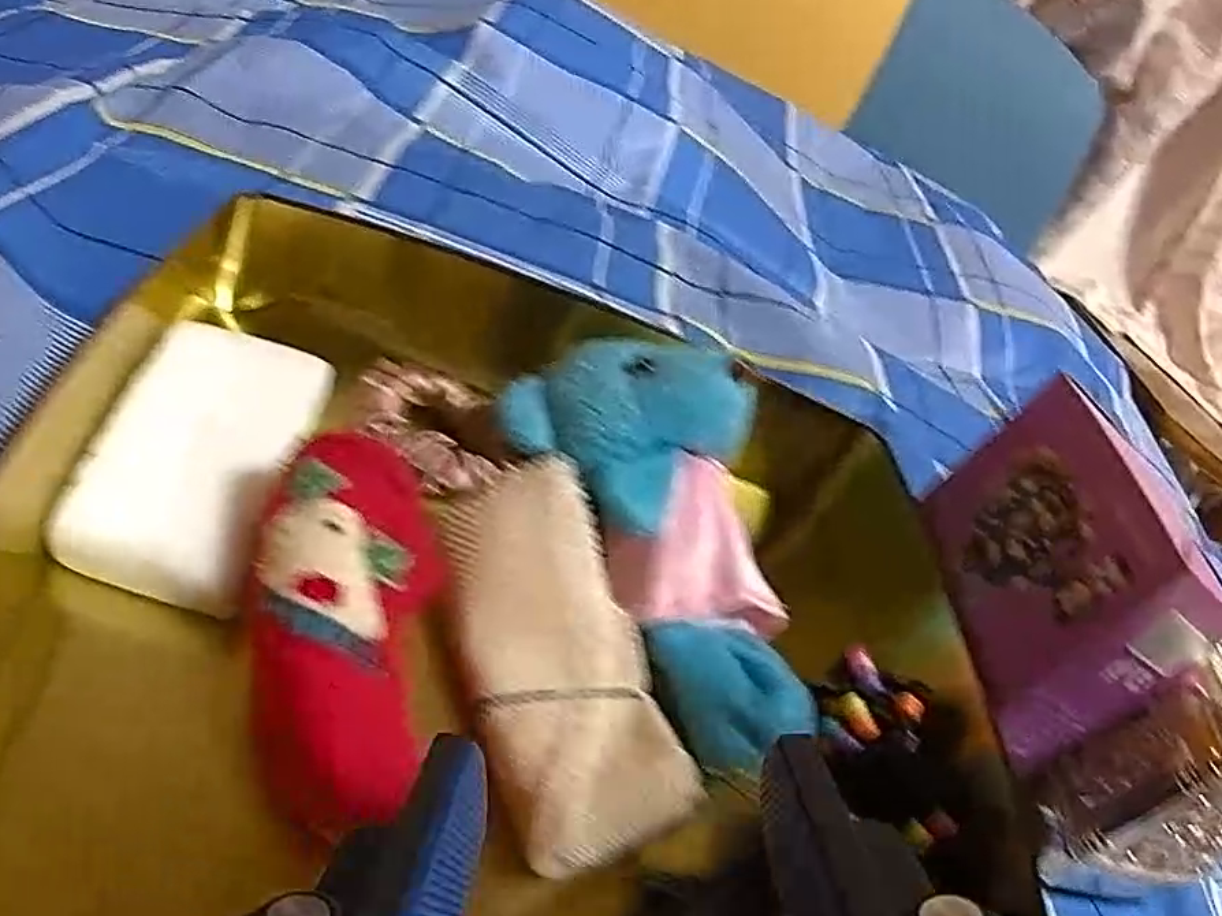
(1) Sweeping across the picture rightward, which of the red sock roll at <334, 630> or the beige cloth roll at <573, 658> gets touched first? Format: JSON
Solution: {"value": "the red sock roll"}
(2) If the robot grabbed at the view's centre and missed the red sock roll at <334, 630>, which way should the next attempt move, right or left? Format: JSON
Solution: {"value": "left"}
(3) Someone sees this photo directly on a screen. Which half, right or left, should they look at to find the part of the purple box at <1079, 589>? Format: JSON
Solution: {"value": "right"}
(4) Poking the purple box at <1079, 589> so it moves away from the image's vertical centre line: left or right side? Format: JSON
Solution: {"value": "left"}
